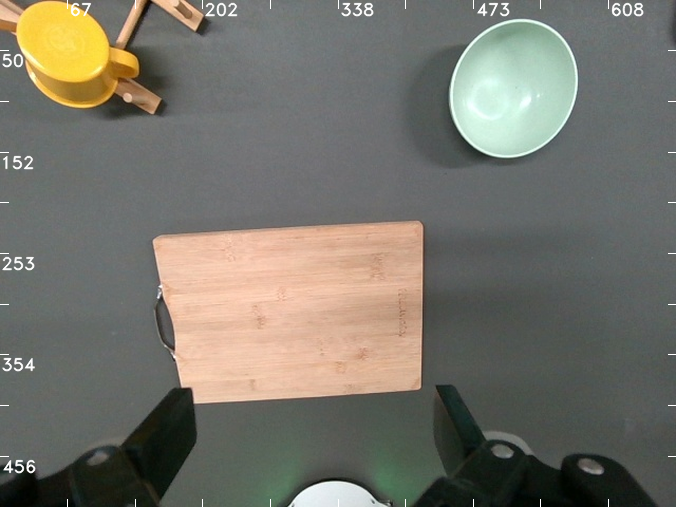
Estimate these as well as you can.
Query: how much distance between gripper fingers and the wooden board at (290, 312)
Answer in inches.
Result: 14.6 inches
